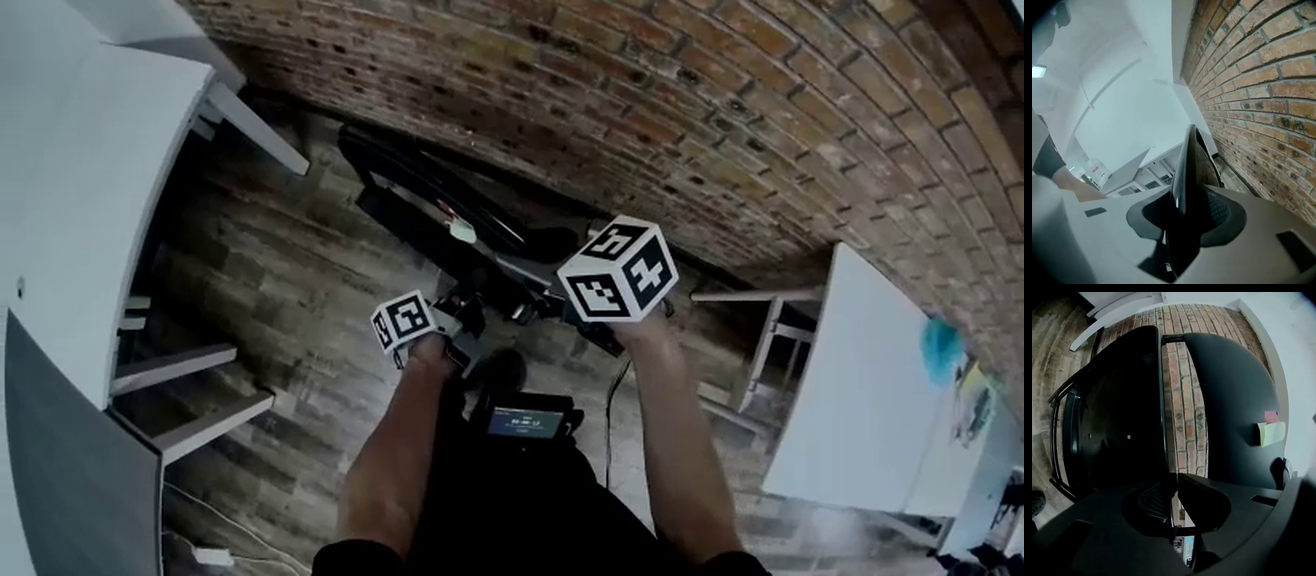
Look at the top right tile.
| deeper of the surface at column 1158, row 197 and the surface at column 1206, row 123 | the surface at column 1206, row 123 |
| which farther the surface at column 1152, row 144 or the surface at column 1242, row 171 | the surface at column 1152, row 144 |
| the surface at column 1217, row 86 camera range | 0.433 m |
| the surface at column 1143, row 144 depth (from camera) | 1.378 m |
